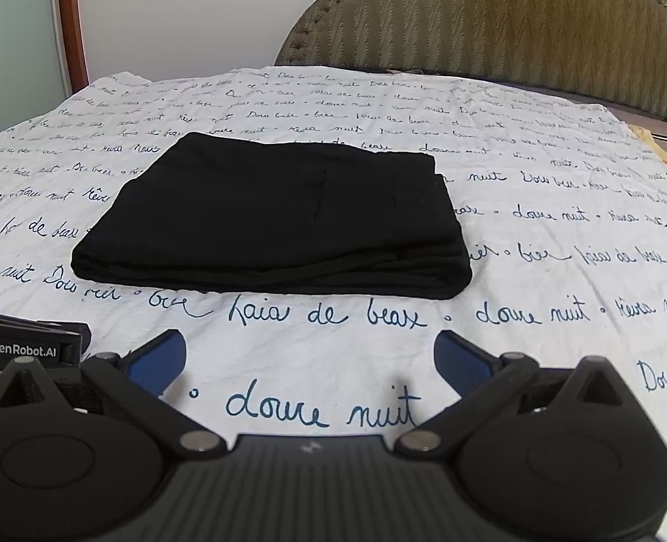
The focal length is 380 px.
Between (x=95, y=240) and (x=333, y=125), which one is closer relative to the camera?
(x=95, y=240)

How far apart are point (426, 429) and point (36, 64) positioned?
1447mm

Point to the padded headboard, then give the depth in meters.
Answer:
(525, 12), 0.905 meters

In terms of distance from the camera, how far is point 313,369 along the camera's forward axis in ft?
0.625

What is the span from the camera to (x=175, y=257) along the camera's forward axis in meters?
0.231

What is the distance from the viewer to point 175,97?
63.7cm

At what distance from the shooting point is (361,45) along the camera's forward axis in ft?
3.340

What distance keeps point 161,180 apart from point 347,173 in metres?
0.169

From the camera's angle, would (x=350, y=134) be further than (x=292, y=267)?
Yes

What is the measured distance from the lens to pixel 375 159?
32.9cm

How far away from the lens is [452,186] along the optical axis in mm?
359

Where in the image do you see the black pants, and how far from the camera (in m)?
(282, 219), 0.267 m

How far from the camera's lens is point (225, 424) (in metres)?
0.161

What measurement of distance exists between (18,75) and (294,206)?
1215mm

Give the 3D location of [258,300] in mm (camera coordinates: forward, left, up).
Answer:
(231, 46, -19)

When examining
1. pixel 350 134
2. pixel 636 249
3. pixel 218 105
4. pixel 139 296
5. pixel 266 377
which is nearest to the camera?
pixel 266 377

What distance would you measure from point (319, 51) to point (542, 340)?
1.112 metres

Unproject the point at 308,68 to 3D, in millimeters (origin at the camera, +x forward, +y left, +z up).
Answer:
(764, 52, 457)

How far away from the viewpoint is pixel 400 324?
0.713 ft
